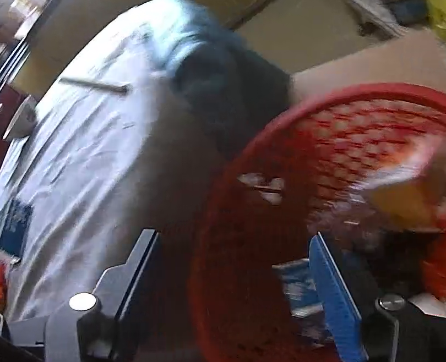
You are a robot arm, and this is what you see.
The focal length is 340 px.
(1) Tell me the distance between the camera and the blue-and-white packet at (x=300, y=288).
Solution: 25.8 cm.
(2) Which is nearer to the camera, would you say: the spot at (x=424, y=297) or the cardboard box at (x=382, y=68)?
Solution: The spot at (x=424, y=297).
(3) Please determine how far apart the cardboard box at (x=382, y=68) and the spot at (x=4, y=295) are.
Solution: 58.6 cm.
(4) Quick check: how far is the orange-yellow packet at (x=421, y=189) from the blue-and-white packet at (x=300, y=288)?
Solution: 12.3 cm.
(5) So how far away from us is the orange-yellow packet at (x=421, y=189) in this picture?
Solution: 19.0 cm.
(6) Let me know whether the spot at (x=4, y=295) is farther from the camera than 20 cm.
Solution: Yes.
